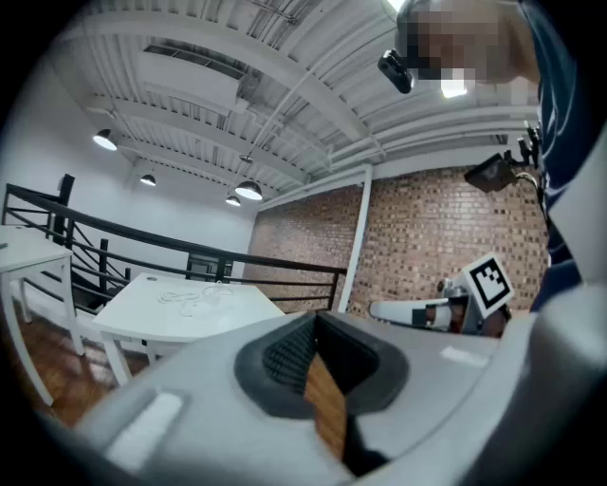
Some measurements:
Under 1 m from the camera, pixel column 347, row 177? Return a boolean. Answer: false
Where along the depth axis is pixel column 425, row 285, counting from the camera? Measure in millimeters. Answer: 1143 mm
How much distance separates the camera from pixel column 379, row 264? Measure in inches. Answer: 62 in
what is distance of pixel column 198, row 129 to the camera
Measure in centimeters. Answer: 175 cm
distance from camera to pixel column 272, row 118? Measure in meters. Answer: 1.36 m
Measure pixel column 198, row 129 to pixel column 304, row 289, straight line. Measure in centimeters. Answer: 351 cm
